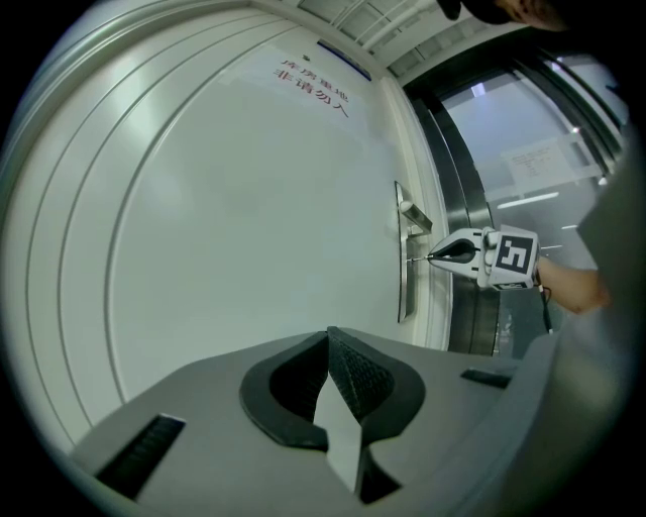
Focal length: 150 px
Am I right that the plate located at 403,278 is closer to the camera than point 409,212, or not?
no
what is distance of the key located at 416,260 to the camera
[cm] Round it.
The camera is 34 cm from the key located at 416,260.
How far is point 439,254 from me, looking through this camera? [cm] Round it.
Estimated at 26 cm.
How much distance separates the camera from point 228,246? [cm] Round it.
Close to 14 cm.
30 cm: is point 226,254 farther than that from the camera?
no
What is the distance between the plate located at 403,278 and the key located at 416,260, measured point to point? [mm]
Somewhere around 74 mm.
